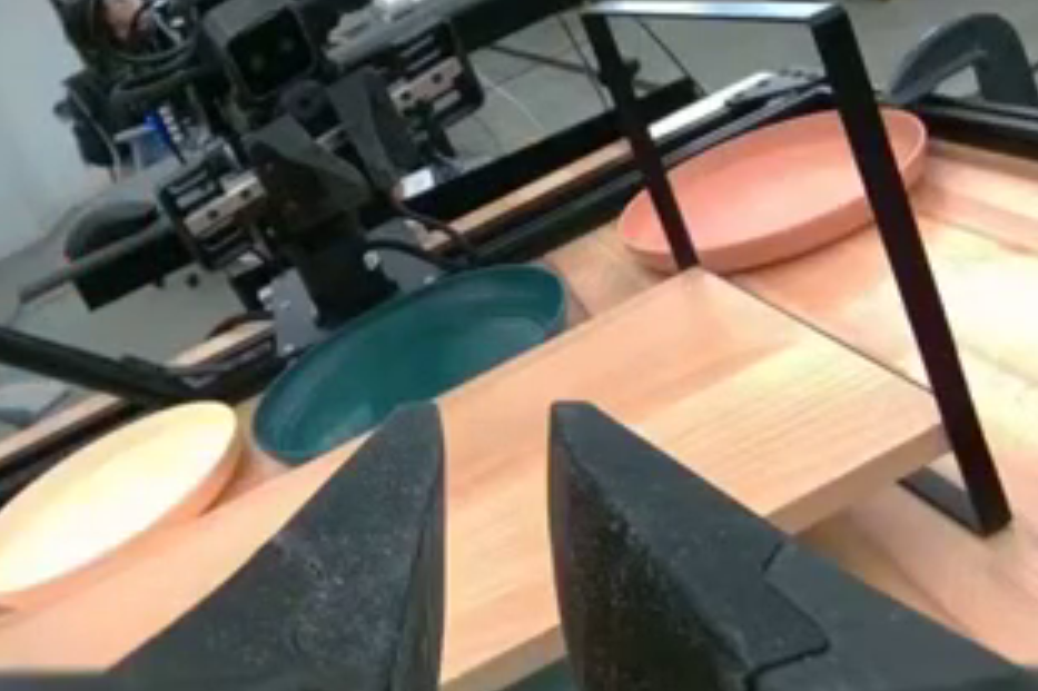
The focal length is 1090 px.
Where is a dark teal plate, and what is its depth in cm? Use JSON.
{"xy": [472, 318], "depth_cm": 65.1}
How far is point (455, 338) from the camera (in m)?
0.646
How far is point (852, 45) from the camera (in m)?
0.294
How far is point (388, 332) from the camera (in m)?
0.666
